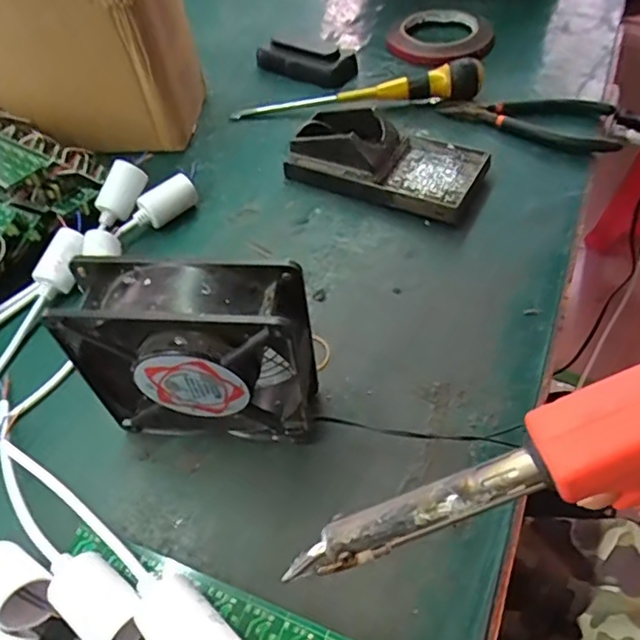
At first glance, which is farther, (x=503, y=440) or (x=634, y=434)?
(x=503, y=440)

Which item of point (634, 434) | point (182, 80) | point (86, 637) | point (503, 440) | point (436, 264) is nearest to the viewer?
point (634, 434)

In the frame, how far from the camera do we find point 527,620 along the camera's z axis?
1.335 feet

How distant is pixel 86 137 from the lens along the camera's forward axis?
51.8 cm

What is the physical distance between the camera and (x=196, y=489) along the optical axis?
1.072ft

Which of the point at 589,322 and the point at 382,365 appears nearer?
the point at 382,365

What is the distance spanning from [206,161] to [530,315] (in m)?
0.320

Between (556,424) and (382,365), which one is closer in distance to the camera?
(556,424)

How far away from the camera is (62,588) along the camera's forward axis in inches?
10.42

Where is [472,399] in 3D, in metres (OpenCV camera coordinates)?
(0.095, 0.050, 0.349)

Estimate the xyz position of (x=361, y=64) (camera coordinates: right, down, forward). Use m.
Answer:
(0.045, -0.280, 0.615)

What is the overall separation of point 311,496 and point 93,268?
0.174m

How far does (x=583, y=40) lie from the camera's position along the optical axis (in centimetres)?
57.9

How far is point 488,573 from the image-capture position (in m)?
0.284

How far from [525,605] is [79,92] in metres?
0.546

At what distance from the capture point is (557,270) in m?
0.411

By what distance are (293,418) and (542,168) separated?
313mm

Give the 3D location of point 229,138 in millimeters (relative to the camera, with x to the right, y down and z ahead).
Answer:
(-88, -176, 543)

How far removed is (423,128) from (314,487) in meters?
0.360

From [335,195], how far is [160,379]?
246 mm

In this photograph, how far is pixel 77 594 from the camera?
263 mm

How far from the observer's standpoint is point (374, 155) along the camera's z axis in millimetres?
458

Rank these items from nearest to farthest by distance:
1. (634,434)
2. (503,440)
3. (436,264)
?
(634,434), (503,440), (436,264)
